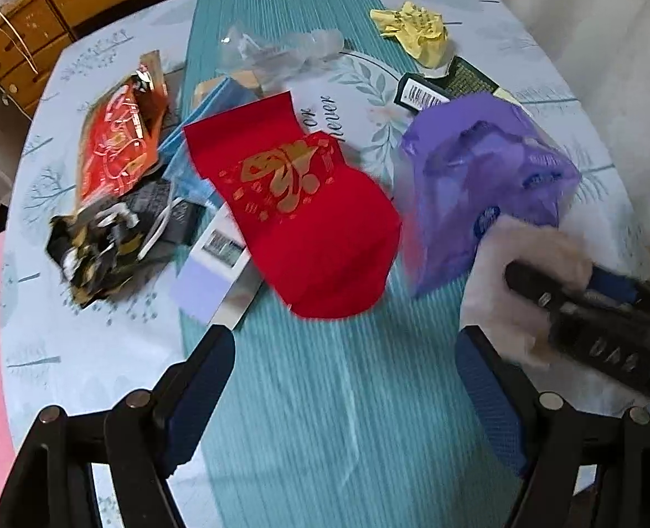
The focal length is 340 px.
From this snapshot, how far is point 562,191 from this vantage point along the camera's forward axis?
17.3 cm

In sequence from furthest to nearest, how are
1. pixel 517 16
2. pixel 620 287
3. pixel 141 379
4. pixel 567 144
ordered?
pixel 517 16, pixel 567 144, pixel 141 379, pixel 620 287

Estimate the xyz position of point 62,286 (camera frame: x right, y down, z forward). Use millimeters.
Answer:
(-233, 24, 237)

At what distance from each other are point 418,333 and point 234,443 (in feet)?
0.476

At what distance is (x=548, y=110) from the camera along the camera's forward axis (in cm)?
26.0

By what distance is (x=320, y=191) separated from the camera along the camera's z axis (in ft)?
0.706

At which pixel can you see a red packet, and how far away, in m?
(298, 222), 0.205 m

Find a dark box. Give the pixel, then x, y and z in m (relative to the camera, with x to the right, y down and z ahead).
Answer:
[453,83], at (0.098, -0.137, 0.222)

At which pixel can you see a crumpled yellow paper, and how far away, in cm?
[414,27], 25.0 cm

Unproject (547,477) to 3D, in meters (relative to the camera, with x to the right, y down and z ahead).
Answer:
(0.044, 0.044, 0.048)

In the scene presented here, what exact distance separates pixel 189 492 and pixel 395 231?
9.26 inches

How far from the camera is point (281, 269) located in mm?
192

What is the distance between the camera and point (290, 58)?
28.2cm

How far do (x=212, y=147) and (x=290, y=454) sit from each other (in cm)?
21.4

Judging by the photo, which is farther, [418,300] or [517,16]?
[517,16]

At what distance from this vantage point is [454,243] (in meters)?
0.195

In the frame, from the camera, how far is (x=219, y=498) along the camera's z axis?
191 mm

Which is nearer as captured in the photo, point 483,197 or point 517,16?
point 483,197

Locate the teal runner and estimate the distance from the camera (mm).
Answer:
[320, 422], 205 mm

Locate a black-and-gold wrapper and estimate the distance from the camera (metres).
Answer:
(103, 249), 0.197 metres

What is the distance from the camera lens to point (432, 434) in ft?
0.650

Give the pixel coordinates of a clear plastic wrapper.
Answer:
(276, 50)

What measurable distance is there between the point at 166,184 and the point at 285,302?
141mm
